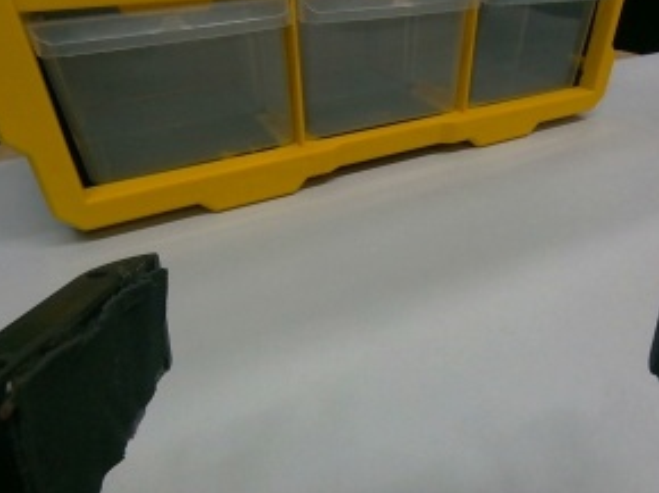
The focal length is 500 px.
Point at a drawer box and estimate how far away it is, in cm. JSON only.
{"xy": [167, 76], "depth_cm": 24.4}
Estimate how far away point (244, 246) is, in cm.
25.5
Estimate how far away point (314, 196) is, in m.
0.297
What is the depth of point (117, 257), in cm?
24.7
